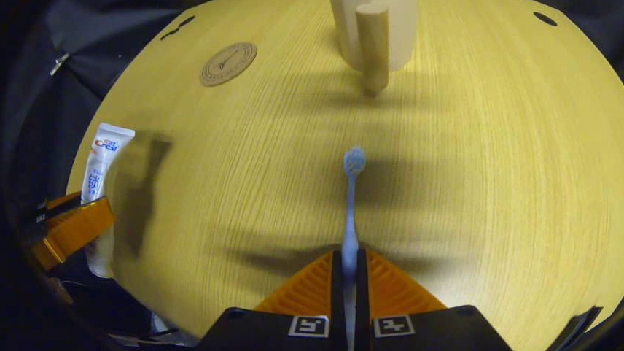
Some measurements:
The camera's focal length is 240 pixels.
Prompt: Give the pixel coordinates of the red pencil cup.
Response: can't see any red pencil cup

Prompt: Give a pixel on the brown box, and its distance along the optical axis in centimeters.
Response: not in frame

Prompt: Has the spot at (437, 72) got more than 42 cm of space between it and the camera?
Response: no

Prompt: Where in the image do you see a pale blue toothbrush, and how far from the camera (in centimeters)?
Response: (351, 198), 16.8 cm

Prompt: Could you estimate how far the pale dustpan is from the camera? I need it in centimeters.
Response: not in frame

